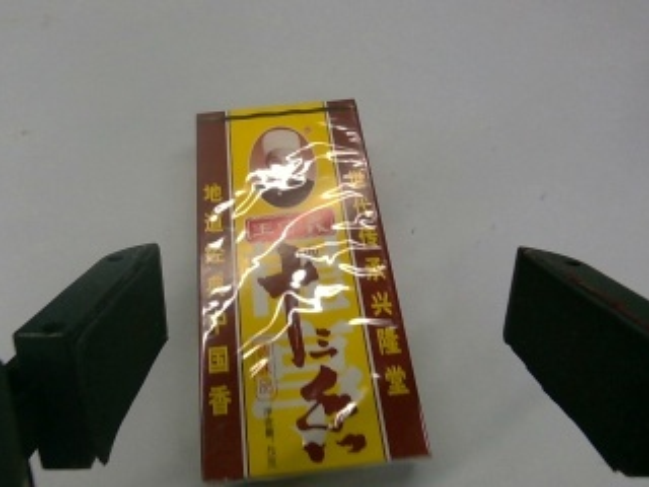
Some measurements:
Let me know the depth of pixel 183,151. In inches, please.
Answer:
7.0 inches
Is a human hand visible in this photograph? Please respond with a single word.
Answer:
No
What depth does the camera see pixel 284,358 at (inches)?
Answer:
4.7 inches
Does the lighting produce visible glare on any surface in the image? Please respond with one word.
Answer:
Yes
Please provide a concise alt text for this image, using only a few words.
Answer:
Yellow-and-maroon box between gripper jaws
Find the distance between the yellow box at 303,295 and the camera. In inches, please.
Answer:
5.0 inches
Depth to pixel 280,279, please. In inches, please.
Answer:
5.1 inches
